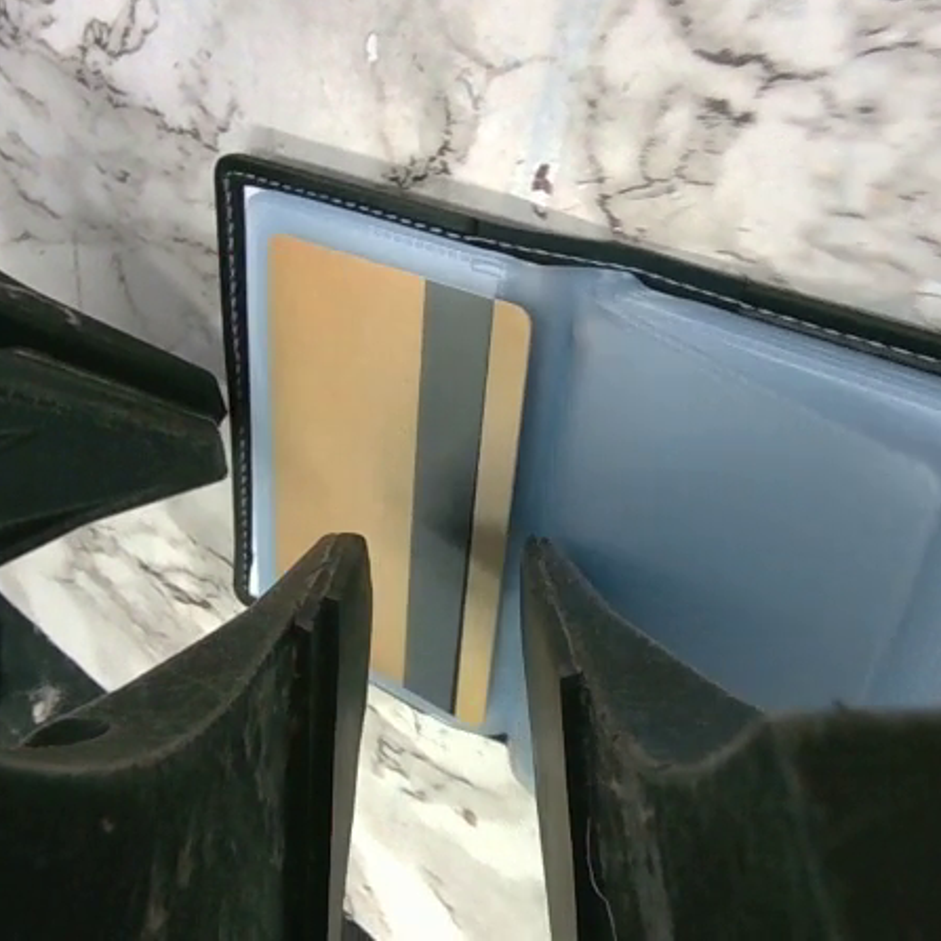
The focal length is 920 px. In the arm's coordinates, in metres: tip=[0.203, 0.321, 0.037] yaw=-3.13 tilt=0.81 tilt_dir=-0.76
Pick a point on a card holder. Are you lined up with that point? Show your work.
Card holder: at (868, 504)
Spot straight below the gripper: (487, 530)
Error right in the picture ≈ 0.059 m
Error up in the picture ≈ 0.018 m
Picture right, in the arm's axes = (cos(yaw), sin(yaw)) = (cos(-3.13), sin(-3.13)) = (-1.000, -0.012)
Picture up, in the arm's axes = (-sin(yaw), cos(yaw)) = (0.012, -1.000)
Move = error right × picture right + error up × picture up = 0.059 × (-1.000, -0.012) + 0.018 × (0.012, -1.000) = (-0.059, -0.019) m
Goal = tip + move = (0.203, 0.321) + (-0.059, -0.019) = (0.144, 0.302) m
Distance to move = √((-0.059)² + (-0.019)²) = 0.062 m
Lined up (within 0.02 m)? 0.062 ≥ 0.02, so no
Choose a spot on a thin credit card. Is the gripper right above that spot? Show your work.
Thin credit card: at (398, 350)
Spot straight below the gripper: (487, 530)
Error right in the picture ≈ -0.017 m
Error up in the picture ≈ 0.030 m
Picture right, in the arm's axes = (cos(yaw), sin(yaw)) = (cos(-3.13), sin(-3.13)) = (-1.000, -0.012)
Picture up, in the arm's axes = (-sin(yaw), cos(yaw)) = (0.012, -1.000)
Move = error right × picture right + error up × picture up = -0.017 × (-1.000, -0.012) + 0.030 × (0.012, -1.000) = (0.017, -0.030) m
Goal = tip + move = (0.203, 0.321) + (0.017, -0.030) = (0.220, 0.291) m
Distance to move = √(0.017² + (-0.030)²) = 0.034 m
Lined up (within 0.02 m)? 0.034 ≥ 0.02, so no
